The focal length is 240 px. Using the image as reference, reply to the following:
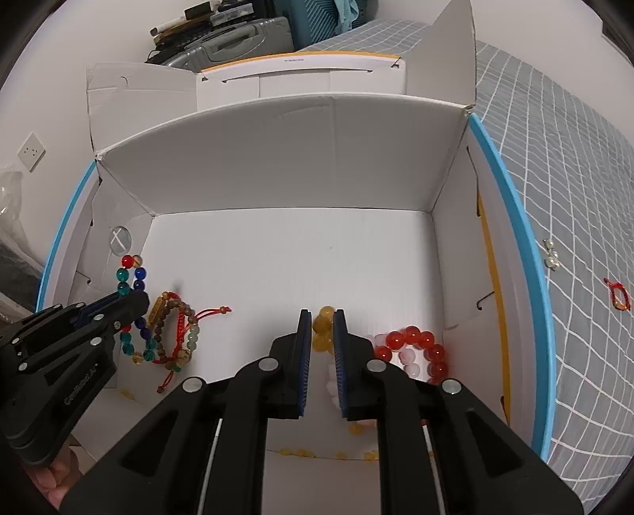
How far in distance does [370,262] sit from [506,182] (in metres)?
0.131

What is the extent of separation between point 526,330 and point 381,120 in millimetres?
146

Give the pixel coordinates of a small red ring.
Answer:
(617, 297)

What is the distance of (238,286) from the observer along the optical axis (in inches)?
8.16

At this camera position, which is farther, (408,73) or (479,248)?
(408,73)

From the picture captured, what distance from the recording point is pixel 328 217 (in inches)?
8.98

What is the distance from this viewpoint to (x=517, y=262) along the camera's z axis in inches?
3.29

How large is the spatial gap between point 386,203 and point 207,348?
8.21 inches

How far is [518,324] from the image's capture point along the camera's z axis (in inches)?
3.13

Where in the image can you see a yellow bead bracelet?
[323,324]

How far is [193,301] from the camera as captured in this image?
0.204 metres

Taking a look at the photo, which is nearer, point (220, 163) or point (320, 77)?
point (220, 163)

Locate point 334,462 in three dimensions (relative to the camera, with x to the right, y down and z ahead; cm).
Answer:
(0.9, 15.5, 13.7)

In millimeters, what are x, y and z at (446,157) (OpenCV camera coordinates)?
(94, -77, 158)

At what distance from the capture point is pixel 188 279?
21.5 cm

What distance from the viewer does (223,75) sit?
0.958 feet

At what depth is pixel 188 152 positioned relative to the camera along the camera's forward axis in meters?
0.167

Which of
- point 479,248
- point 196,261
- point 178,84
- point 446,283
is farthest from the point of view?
point 178,84

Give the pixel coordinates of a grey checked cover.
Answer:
(562,166)

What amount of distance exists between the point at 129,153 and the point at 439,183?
28.0cm

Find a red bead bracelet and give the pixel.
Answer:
(419, 344)
